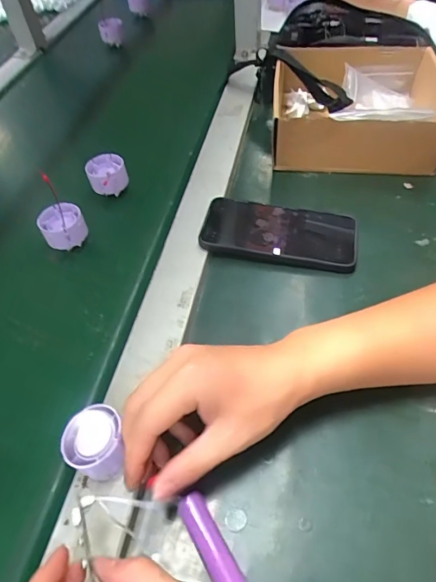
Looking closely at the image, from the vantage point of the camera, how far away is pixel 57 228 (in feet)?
1.46

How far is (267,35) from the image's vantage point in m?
0.75

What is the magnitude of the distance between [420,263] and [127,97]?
70.6cm

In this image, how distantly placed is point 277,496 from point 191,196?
0.33m

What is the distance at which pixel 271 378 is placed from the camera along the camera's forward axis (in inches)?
11.21

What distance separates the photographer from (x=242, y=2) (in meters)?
0.70

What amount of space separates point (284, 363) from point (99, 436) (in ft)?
0.47

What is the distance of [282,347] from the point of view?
1.030 feet

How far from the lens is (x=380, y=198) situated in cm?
49.4

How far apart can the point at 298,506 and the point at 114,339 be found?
0.21 meters

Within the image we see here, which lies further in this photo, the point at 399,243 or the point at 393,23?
the point at 393,23

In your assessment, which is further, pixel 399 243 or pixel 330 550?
pixel 399 243

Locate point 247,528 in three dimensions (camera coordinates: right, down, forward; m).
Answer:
(0.020, 0.162, 0.286)

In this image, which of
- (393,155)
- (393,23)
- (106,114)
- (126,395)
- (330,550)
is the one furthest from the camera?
(106,114)

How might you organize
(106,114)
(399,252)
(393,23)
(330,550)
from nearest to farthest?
(330,550) < (399,252) < (393,23) < (106,114)

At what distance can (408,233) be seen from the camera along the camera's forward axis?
457 millimetres

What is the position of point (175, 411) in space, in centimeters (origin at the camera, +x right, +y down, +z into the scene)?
(-2.7, 7.6, 26.4)

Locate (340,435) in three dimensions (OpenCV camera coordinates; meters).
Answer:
(0.094, 0.111, 0.320)

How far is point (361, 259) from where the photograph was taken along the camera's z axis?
43.2 centimetres

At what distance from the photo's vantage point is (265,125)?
1.946 feet

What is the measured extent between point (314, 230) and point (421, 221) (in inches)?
4.88

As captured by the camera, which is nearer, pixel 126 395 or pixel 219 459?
pixel 219 459

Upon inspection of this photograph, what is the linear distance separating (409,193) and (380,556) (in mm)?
383
